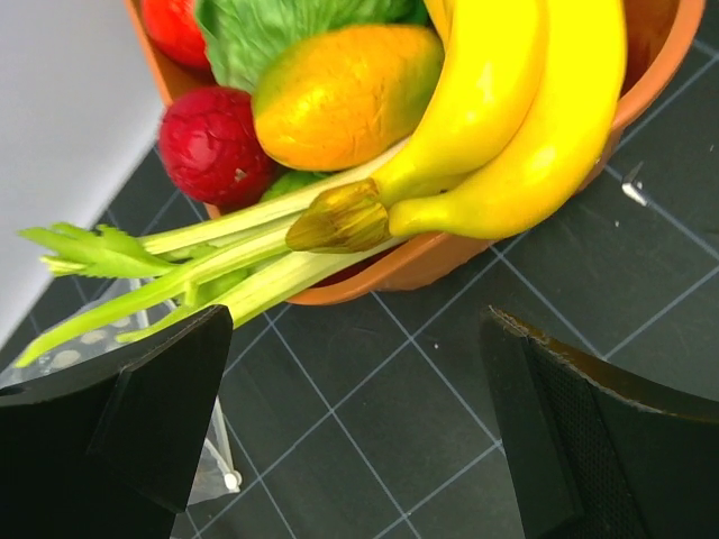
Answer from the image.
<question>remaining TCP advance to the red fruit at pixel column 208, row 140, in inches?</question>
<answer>roughly 4.5 inches</answer>
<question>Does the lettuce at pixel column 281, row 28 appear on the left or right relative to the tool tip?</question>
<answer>left</answer>
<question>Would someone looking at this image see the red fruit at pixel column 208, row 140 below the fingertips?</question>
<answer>no</answer>
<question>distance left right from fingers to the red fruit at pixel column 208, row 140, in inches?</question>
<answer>left 3.0 inches</answer>
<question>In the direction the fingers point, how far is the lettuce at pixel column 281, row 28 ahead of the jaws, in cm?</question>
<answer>roughly 16.7 centimetres</answer>
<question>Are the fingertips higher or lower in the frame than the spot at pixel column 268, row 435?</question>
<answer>higher</answer>
